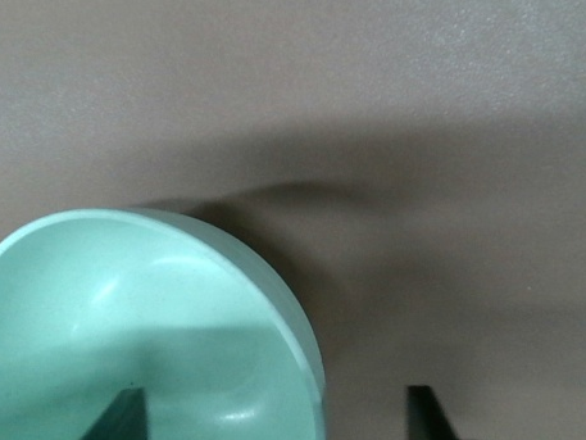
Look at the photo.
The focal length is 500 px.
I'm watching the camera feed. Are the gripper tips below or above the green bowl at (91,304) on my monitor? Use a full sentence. In the image, the gripper tips are below the green bowl at (91,304).
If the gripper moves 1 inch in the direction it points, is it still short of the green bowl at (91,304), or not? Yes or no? yes
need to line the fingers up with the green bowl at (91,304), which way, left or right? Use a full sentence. The side of the gripper that the green bowl at (91,304) is on is the left.
